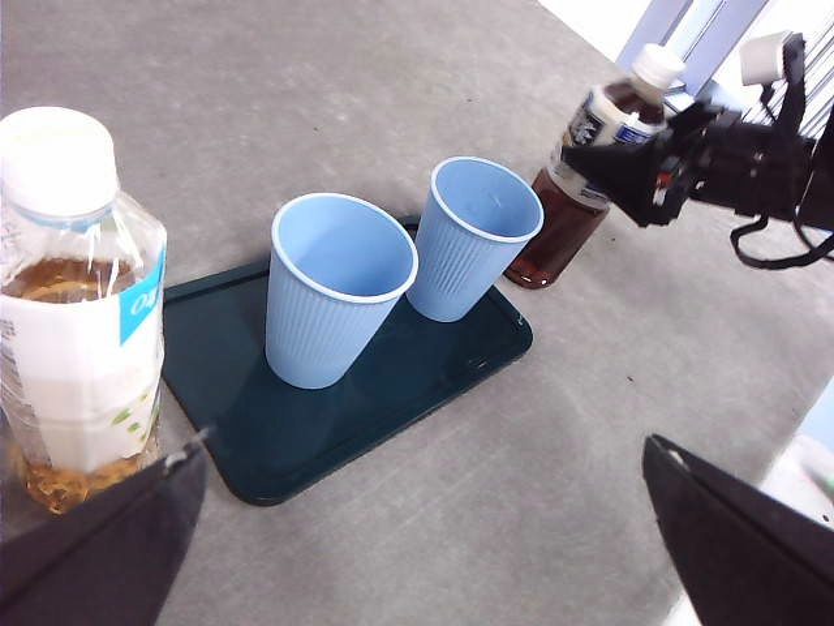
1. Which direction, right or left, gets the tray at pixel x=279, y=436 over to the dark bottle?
Right
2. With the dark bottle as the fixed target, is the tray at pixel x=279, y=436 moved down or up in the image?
Up
